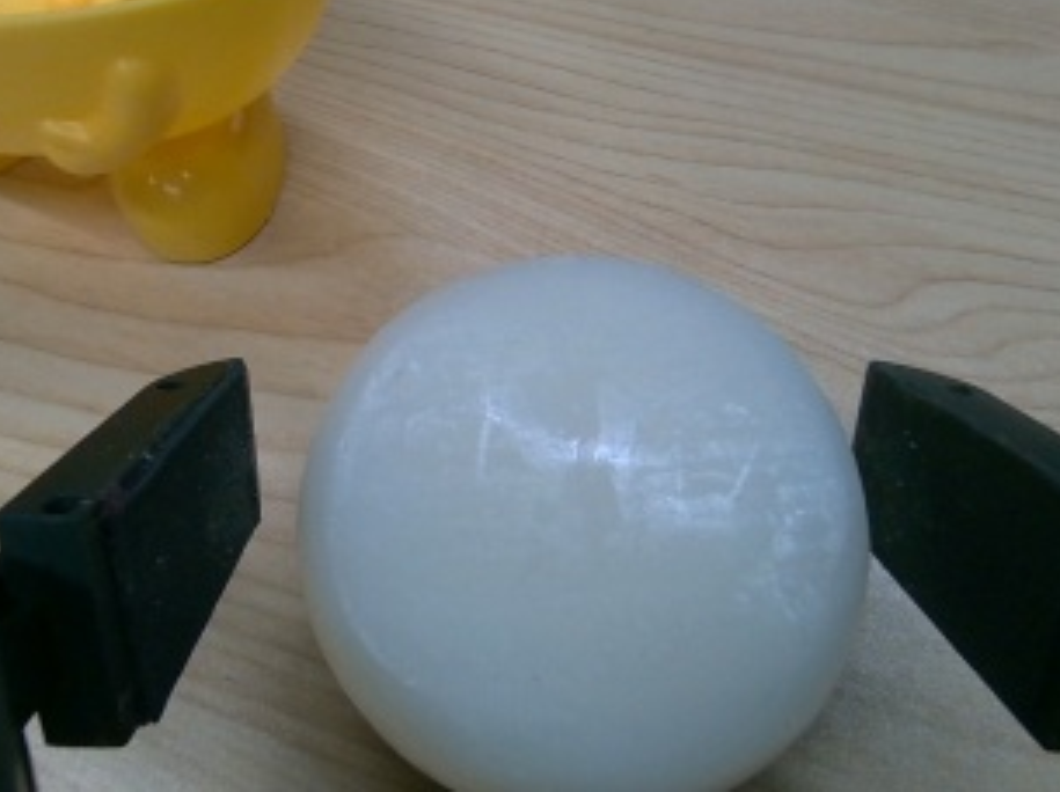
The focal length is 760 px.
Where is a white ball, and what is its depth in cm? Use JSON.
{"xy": [585, 526], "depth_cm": 6.7}
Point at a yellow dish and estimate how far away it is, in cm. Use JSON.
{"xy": [99, 64], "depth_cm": 9.6}
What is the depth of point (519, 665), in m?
0.074
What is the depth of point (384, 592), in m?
0.078
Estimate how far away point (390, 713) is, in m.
0.074
